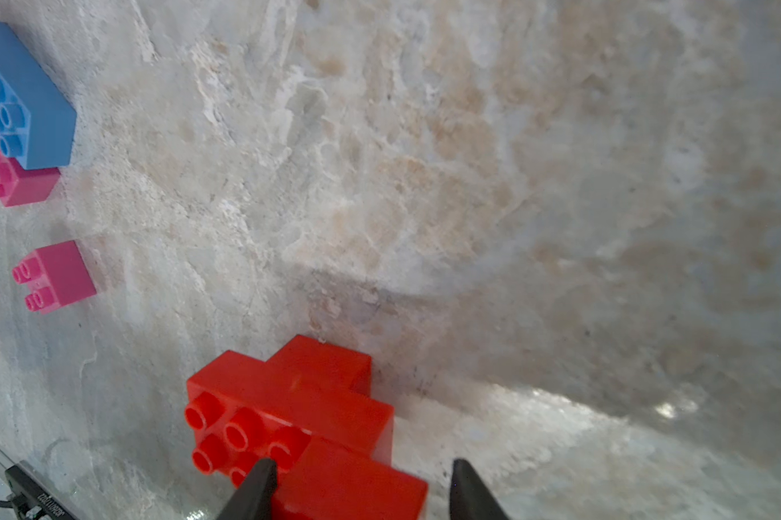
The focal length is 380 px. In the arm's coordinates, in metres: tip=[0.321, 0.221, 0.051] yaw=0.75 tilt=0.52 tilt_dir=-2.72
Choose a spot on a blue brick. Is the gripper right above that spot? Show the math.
Blue brick: pixel (11, 91)
Going straight down, the gripper lands at: (373, 480)
Gap right in the image ≈ -0.189 m
Gap up in the image ≈ 0.093 m
Image right, in the arm's axes = (cos(yaw), sin(yaw)) = (cos(0.75), sin(0.75)) = (0.732, 0.682)
Image up, in the arm's axes = (-sin(yaw), cos(yaw)) = (-0.682, 0.732)
Move = gap right · image right + gap up · image up = -0.189 · (0.732, 0.682) + 0.093 · (-0.682, 0.732) = (-0.202, -0.061) m
Target = tip + move = (0.321, 0.221) + (-0.202, -0.061) = (0.119, 0.160) m
Length of the move = √((-0.202)² + (-0.061)²) = 0.211 m
Lined up (within 0.02 m)? 0.211 ≥ 0.02, so no
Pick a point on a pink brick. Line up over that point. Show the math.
Pink brick: pixel (53, 271)
Going straight down, the gripper lands at: (373, 480)
Gap right in the image ≈ -0.210 m
Gap up in the image ≈ 0.010 m
Image right, in the arm's axes = (cos(yaw), sin(yaw)) = (cos(0.75), sin(0.75)) = (0.732, 0.682)
Image up, in the arm's axes = (-sin(yaw), cos(yaw)) = (-0.682, 0.732)
Move = gap right · image right + gap up · image up = -0.210 · (0.732, 0.682) + 0.010 · (-0.682, 0.732) = (-0.161, -0.136) m
Target = tip + move = (0.321, 0.221) + (-0.161, -0.136) = (0.160, 0.085) m
Length of the move = √((-0.161)² + (-0.136)²) = 0.211 m
Already lined up (within 0.02 m)? 0.211 ≥ 0.02, so no
